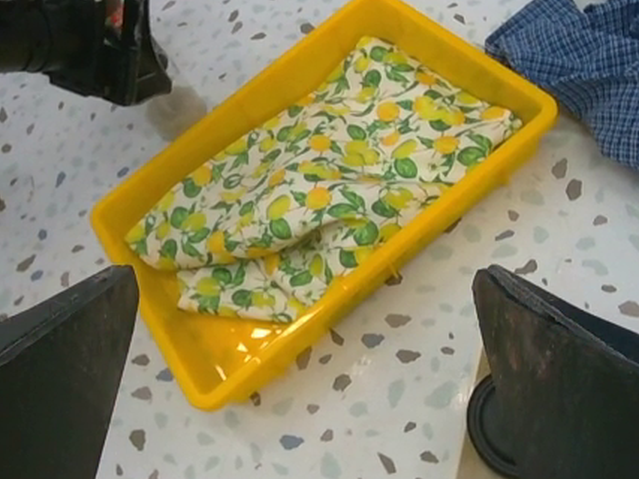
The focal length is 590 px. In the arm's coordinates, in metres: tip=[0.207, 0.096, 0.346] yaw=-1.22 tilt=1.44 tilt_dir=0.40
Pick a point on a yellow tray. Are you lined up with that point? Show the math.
Yellow tray: pixel (222, 358)
Going straight down, the gripper lands at: (463, 460)
Offset right in the image ≈ -0.194 m
Offset up in the image ≈ 0.090 m
Image right, in the arm's axes = (cos(yaw), sin(yaw)) = (cos(-1.22), sin(-1.22)) = (0.344, -0.939)
Image up, in the arm's axes = (-sin(yaw), cos(yaw)) = (0.939, 0.344)
Move = offset right × image right + offset up × image up = -0.194 × (0.344, -0.939) + 0.090 × (0.939, 0.344) = (0.018, 0.213) m
Target = tip + move = (0.207, 0.096) + (0.018, 0.213) = (0.225, 0.309) m
Distance to move = √(0.018² + 0.213²) = 0.214 m
Lined up (within 0.02 m)? 0.214 ≥ 0.02, so no
